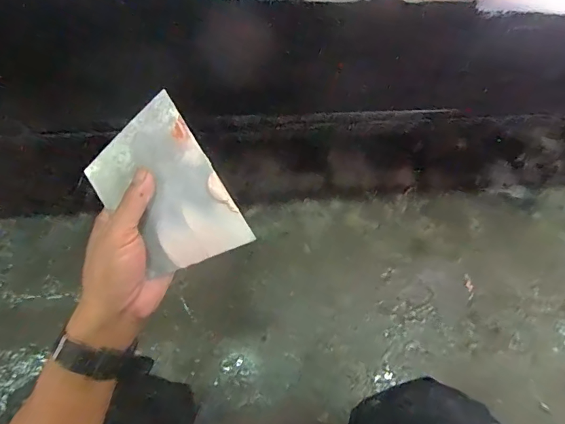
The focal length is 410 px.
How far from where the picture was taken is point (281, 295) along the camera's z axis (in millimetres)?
851

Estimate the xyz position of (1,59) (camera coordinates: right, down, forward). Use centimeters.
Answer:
(-34.2, -18.5, 48.1)

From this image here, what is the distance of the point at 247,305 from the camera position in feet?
2.76

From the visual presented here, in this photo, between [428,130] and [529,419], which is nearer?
[529,419]

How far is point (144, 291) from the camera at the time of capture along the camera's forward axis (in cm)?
34.8

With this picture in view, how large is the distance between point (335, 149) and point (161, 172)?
2.130ft

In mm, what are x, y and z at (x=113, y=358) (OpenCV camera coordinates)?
(-147, 127, 349)

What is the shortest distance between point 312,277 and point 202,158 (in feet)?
1.93

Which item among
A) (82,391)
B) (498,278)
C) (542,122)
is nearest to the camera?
(82,391)

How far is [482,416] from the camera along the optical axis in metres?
0.40

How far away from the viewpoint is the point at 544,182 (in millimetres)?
988

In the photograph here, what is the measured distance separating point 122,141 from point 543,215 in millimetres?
934

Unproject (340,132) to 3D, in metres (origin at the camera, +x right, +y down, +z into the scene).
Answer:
(0.133, -0.184, 0.942)

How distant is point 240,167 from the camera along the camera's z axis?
88.6cm

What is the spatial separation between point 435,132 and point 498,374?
53.4cm

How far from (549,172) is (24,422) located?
110.1cm

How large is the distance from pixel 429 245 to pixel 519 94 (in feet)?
1.42

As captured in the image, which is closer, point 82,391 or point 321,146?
point 82,391

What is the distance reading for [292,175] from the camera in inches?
37.34

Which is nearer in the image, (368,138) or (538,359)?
(538,359)

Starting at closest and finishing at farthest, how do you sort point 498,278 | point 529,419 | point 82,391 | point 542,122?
point 82,391
point 529,419
point 498,278
point 542,122

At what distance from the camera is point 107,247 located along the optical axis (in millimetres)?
320

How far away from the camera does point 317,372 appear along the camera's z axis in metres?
0.80
